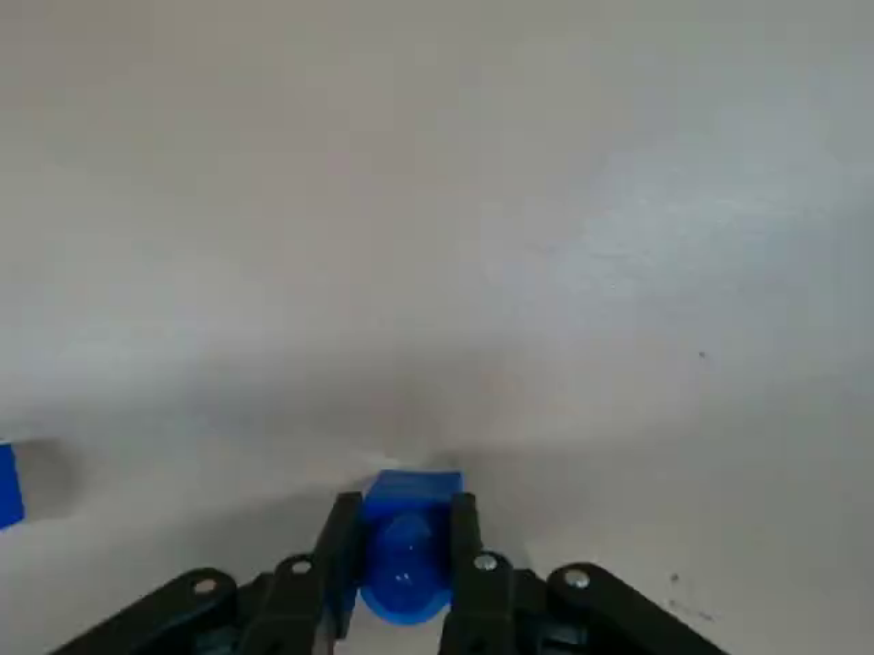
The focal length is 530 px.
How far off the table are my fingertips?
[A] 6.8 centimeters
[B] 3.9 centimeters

[B]

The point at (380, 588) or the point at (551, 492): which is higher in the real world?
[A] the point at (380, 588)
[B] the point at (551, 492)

[A]

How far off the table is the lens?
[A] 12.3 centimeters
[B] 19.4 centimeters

[B]

